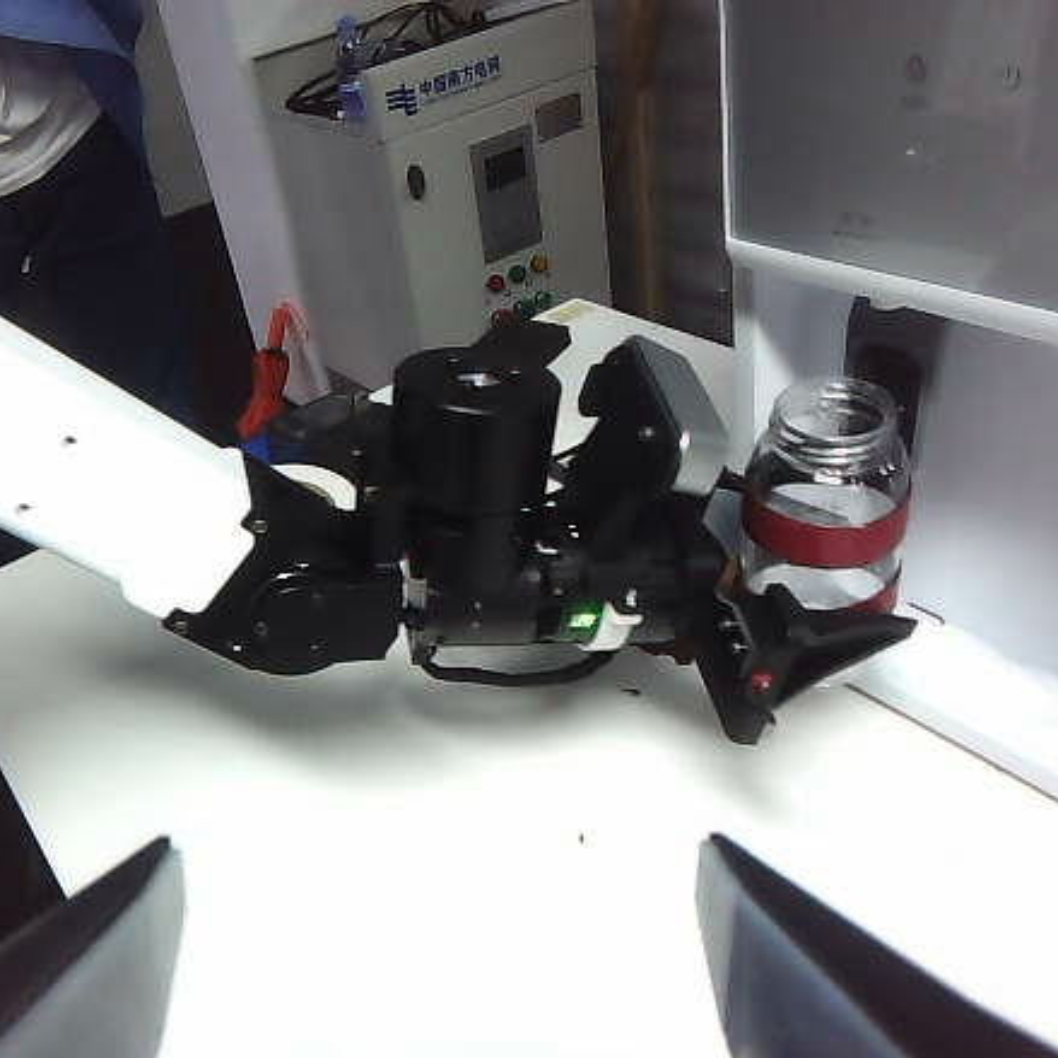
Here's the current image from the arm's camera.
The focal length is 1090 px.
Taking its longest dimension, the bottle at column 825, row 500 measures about 3.7 inches.
